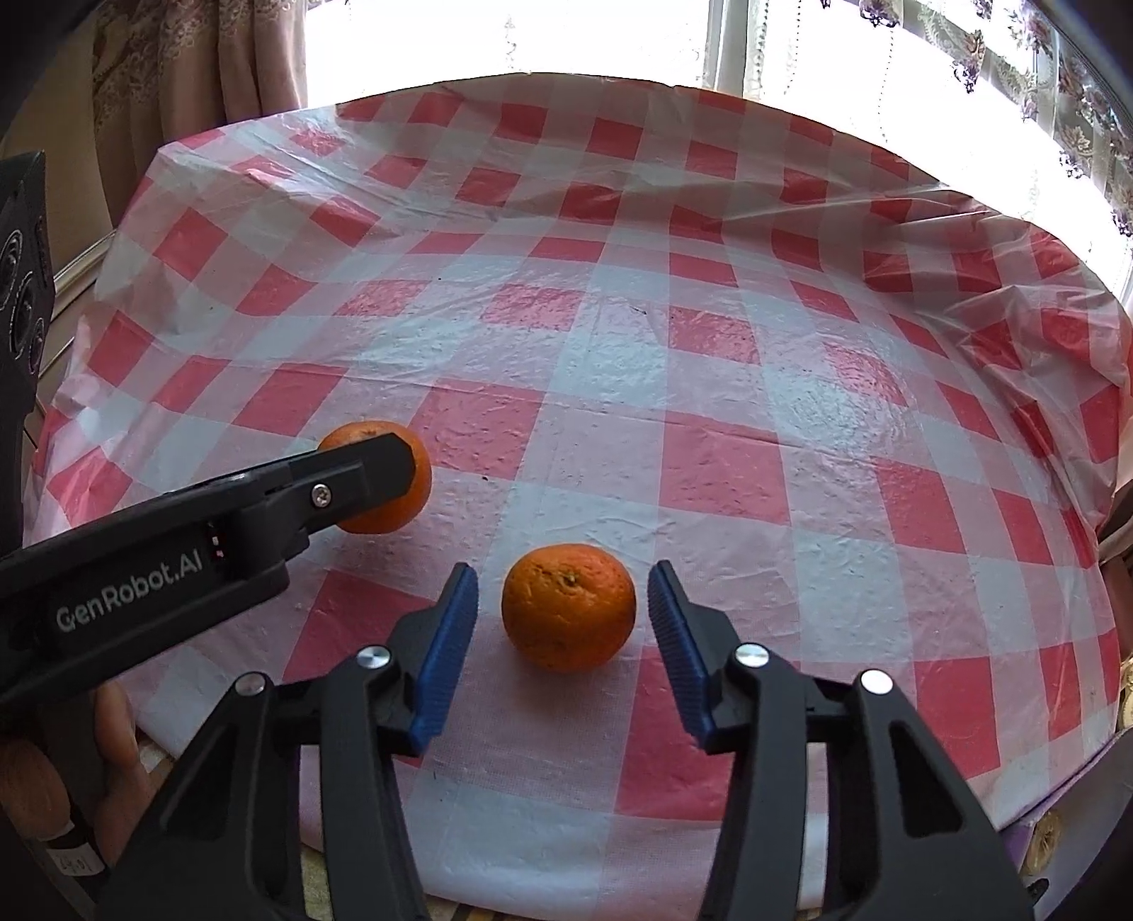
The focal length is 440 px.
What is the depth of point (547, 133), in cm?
39.9
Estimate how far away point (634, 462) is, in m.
0.18
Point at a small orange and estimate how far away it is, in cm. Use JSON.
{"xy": [568, 608], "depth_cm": 10.6}
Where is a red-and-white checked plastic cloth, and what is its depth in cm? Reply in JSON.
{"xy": [702, 331], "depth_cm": 25.3}
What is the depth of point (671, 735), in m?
0.11
